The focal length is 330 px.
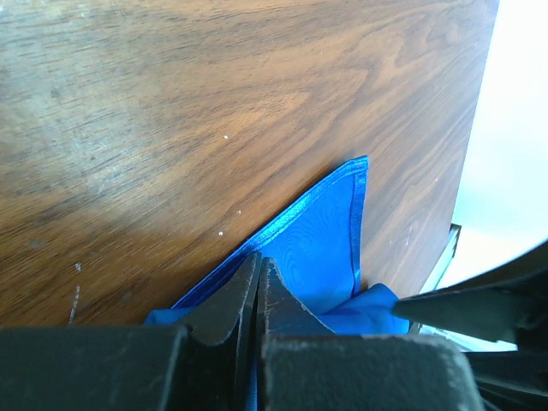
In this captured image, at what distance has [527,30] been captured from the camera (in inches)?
17.02

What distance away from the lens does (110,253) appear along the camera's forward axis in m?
0.098

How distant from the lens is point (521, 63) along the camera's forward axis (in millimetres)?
453

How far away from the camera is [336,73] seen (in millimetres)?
164

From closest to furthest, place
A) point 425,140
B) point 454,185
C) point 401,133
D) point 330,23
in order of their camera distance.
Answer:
point 330,23
point 401,133
point 425,140
point 454,185

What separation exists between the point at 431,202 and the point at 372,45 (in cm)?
27.1

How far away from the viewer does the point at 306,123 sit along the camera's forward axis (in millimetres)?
157

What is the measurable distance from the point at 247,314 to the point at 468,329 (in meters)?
0.190

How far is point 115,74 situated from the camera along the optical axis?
0.279ft

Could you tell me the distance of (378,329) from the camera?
218 mm

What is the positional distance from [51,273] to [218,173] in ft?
0.196

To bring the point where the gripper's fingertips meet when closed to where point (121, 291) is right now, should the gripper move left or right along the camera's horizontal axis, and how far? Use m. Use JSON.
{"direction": "left", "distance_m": 0.042}

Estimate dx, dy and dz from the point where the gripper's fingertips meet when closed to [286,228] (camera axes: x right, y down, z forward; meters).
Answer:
(0.012, -0.015, 0.015)

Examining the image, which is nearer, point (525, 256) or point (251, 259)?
point (251, 259)

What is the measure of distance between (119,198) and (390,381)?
8.8cm

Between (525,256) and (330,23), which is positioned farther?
(525,256)

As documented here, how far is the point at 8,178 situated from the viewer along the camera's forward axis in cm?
7.4

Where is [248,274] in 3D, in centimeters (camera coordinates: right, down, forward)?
(-1.1, 2.3, 11.8)

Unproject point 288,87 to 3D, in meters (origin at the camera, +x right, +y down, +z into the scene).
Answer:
(0.004, -0.050, 0.139)

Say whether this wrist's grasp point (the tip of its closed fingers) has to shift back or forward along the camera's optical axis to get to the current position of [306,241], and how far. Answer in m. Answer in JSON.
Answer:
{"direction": "forward", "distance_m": 0.035}

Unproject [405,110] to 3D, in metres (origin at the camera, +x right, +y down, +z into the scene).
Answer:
(0.096, -0.074, 0.252)

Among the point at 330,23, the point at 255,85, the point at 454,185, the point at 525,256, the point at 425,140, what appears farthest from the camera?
the point at 454,185

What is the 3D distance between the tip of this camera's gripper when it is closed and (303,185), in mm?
46

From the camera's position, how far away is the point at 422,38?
0.785 feet

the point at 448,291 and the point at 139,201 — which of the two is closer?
the point at 139,201

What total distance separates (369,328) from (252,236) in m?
0.114
